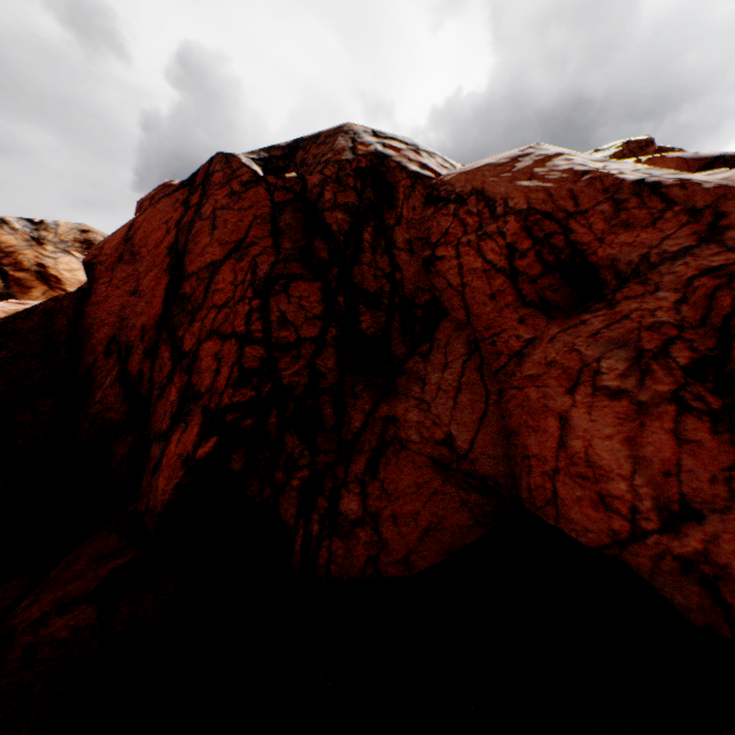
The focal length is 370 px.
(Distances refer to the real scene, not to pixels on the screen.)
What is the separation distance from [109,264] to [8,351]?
146 inches

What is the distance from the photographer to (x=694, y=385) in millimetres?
5594

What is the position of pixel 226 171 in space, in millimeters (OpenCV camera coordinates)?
(-4094, -5699, 10695)

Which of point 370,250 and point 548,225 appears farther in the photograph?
point 370,250

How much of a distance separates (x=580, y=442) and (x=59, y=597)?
8.72 metres

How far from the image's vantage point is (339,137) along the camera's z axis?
11.3 metres

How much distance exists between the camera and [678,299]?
20.3 feet

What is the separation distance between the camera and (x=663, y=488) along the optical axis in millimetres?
4973

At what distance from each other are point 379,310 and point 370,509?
449 centimetres

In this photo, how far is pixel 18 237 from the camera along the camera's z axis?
29969mm

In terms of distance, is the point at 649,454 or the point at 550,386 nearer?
the point at 649,454

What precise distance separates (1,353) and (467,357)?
12.1m

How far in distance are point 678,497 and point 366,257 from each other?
7.64 meters

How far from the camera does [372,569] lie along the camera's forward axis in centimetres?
602

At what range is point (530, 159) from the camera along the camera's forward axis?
31.7 feet

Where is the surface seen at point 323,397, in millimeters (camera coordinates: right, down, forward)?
(-908, 625, 7543)

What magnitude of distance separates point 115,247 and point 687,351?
15148 mm

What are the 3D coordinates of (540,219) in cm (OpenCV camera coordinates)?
(384, -328, 817)

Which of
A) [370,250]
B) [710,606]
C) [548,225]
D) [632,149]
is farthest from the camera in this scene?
[632,149]

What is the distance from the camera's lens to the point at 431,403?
26.1ft

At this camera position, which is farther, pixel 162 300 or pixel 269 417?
pixel 162 300

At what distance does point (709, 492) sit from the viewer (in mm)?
4801

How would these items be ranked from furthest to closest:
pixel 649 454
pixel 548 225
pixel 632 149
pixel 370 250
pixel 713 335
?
pixel 632 149 → pixel 370 250 → pixel 548 225 → pixel 713 335 → pixel 649 454
